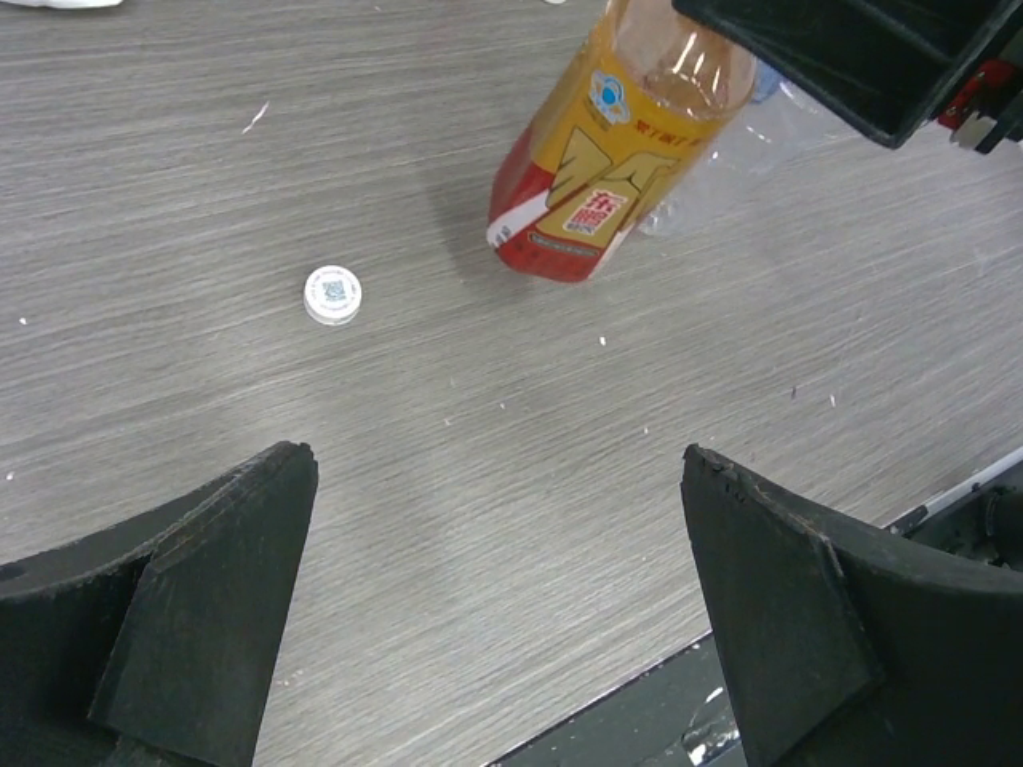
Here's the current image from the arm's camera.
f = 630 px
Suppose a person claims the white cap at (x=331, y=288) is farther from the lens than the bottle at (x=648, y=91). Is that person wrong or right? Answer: Right.
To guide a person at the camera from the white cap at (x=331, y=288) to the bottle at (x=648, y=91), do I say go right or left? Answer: Right.
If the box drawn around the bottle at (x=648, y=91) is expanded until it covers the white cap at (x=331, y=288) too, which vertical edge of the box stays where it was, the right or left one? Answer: Right.
